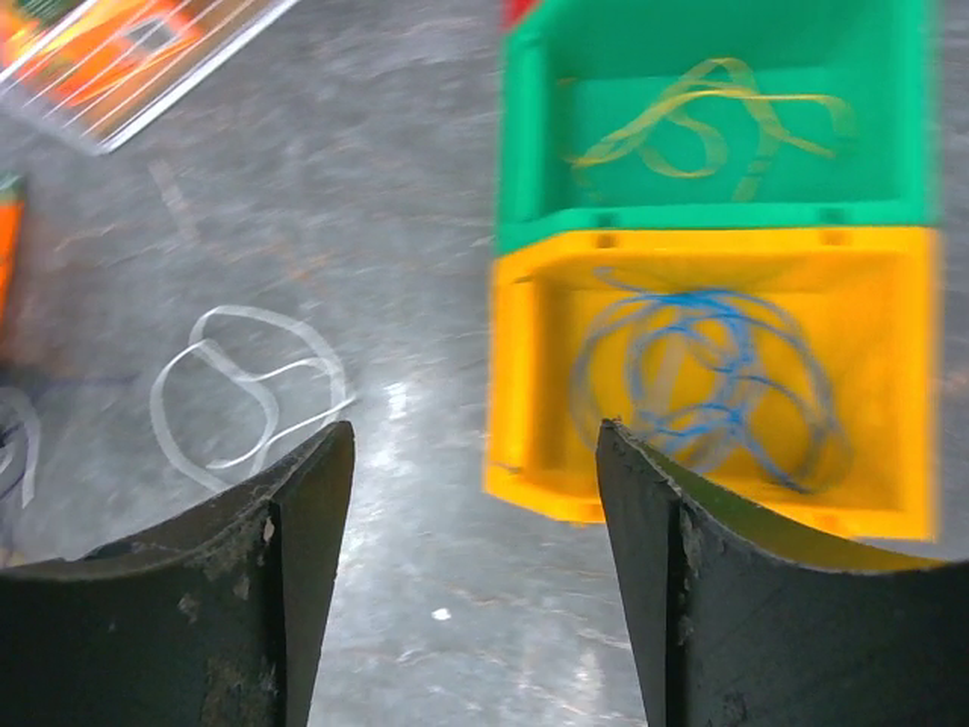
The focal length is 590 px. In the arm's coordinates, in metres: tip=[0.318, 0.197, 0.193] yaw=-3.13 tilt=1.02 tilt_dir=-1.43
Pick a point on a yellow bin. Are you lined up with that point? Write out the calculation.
Yellow bin: at (518, 379)
Spot straight below the gripper: (535, 437)
Offset right in the image ≈ -0.007 m
Offset up in the image ≈ 0.027 m
Image right, in the arm's axes = (cos(yaw), sin(yaw)) = (cos(-3.13), sin(-3.13)) = (-1.000, -0.012)
Image up, in the arm's axes = (-sin(yaw), cos(yaw)) = (0.012, -1.000)
Move = offset right · image right + offset up · image up = -0.007 · (-1.000, -0.012) + 0.027 · (0.012, -1.000) = (0.007, -0.027) m
New position = tip + move = (0.318, 0.197) + (0.007, -0.027) = (0.325, 0.170) m
Length of the move = √(0.007² + (-0.027)²) = 0.028 m
Lined up (within 0.02 m)? 0.028 ≥ 0.02, so no
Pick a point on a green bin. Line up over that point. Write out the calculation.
Green bin: at (521, 152)
Spot straight below the gripper: (535, 437)
Offset right in the image ≈ -0.002 m
Offset up in the image ≈ 0.140 m
Image right, in the arm's axes = (cos(yaw), sin(yaw)) = (cos(-3.13), sin(-3.13)) = (-1.000, -0.012)
Image up, in the arm's axes = (-sin(yaw), cos(yaw)) = (0.012, -1.000)
Move = offset right · image right + offset up · image up = -0.002 · (-1.000, -0.012) + 0.140 · (0.012, -1.000) = (0.004, -0.140) m
New position = tip + move = (0.318, 0.197) + (0.004, -0.140) = (0.322, 0.057) m
Length of the move = √(0.004² + (-0.140)²) = 0.140 m
Lined up before moving (within 0.02 m)? 0.140 ≥ 0.02, so no
